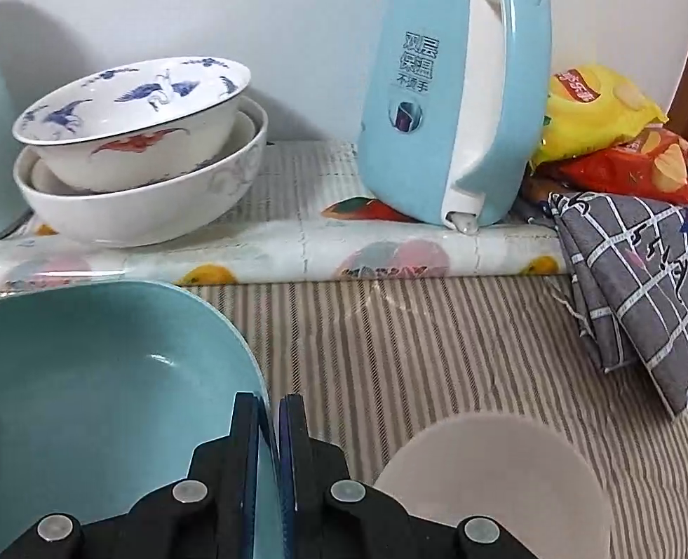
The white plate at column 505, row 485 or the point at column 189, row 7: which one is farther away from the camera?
the point at column 189, row 7
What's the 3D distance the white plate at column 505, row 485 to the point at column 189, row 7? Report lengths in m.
about 0.415 m
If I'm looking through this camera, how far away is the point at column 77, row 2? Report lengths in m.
about 0.268 m
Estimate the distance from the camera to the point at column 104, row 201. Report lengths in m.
about 0.214 m
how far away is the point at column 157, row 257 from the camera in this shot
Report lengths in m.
about 0.270 m
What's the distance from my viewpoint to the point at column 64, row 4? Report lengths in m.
about 0.265 m
